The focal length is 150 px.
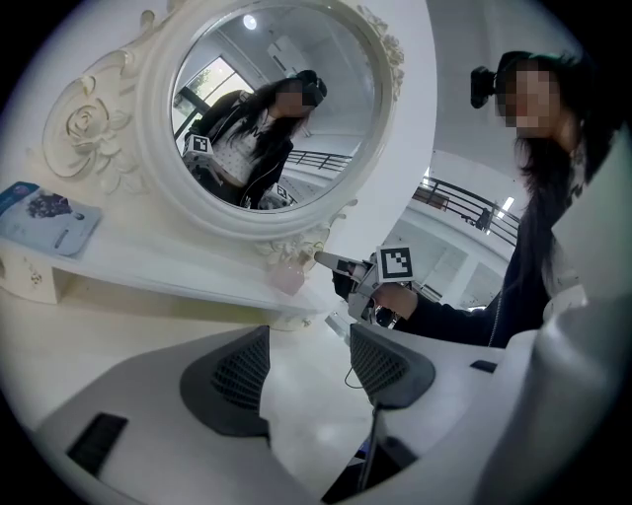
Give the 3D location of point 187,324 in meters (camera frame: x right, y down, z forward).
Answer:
(-0.206, 0.118, 0.186)

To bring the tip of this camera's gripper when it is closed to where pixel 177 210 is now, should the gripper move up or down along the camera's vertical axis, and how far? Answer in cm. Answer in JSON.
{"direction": "up", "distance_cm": 11.5}

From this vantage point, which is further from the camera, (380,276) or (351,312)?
(351,312)

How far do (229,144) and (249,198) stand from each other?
115 millimetres

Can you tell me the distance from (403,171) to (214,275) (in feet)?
2.665

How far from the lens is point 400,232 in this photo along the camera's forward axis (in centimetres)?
354.9

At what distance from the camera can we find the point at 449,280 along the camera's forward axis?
2.893 m

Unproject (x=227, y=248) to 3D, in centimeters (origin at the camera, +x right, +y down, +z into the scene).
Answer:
(-16.9, -0.7, 26.9)

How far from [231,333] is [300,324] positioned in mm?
332

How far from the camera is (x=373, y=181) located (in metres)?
0.461

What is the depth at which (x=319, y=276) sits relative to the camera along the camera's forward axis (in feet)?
1.794

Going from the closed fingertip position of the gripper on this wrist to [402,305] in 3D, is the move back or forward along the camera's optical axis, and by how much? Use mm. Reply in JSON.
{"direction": "forward", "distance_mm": 131}

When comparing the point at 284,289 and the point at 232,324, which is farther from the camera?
the point at 284,289

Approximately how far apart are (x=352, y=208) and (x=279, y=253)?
0.861ft

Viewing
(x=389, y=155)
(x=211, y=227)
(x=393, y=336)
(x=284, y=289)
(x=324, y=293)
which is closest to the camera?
(x=393, y=336)

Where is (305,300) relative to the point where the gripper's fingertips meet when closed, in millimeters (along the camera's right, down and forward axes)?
(-29, 77, 276)

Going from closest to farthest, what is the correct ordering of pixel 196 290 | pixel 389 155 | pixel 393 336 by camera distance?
pixel 393 336
pixel 196 290
pixel 389 155

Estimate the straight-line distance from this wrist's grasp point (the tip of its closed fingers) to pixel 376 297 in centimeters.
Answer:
18.0

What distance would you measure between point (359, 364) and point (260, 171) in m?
0.346

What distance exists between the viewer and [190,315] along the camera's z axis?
0.655 feet

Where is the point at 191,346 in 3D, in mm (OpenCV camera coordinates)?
(-58, 45, 51)

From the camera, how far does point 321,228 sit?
1.350 ft

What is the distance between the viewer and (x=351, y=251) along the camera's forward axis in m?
0.634

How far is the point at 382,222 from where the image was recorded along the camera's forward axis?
73.0cm

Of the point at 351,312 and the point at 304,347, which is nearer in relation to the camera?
the point at 351,312

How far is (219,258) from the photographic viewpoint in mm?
265

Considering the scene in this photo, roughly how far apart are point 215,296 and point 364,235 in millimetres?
608
